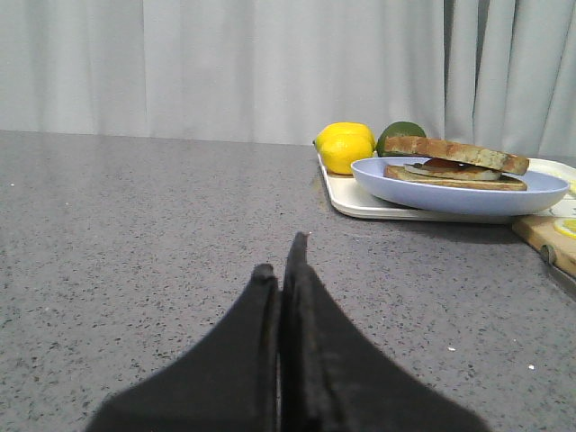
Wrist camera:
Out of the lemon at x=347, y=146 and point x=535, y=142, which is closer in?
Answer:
the lemon at x=347, y=146
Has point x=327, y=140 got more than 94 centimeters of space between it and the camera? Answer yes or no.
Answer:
no
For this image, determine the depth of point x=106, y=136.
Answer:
77.5 centimeters
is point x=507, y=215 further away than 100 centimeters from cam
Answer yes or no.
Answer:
no
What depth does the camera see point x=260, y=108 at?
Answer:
76.7 centimeters
